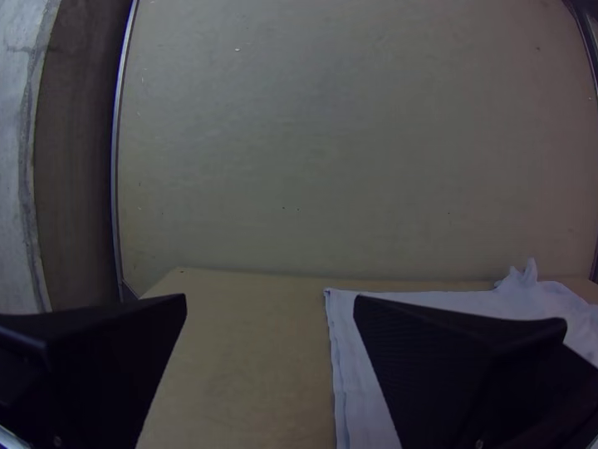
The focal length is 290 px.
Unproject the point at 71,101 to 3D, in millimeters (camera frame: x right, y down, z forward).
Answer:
(-450, -256, 404)

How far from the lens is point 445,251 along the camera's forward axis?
0.586 m

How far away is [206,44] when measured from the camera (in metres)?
0.502

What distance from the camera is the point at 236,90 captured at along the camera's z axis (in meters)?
0.524

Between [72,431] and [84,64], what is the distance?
672 mm

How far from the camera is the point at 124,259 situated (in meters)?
0.587

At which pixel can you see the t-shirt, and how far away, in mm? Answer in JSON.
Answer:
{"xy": [355, 350], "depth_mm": 311}

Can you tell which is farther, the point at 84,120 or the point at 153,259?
the point at 153,259

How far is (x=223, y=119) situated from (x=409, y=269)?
0.501 metres

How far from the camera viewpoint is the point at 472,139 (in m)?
0.542

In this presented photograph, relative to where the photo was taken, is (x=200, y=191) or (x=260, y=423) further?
(x=200, y=191)

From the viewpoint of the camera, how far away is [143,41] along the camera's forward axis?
491mm

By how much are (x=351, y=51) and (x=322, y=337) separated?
0.534m

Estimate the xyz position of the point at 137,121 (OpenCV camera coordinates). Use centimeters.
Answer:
(-34.8, -22.9, 52.8)

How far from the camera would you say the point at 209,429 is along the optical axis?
178mm

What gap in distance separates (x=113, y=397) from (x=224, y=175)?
1.762 feet

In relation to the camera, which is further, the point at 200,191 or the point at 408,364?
the point at 200,191

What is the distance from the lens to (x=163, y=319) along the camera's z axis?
7.9 centimetres
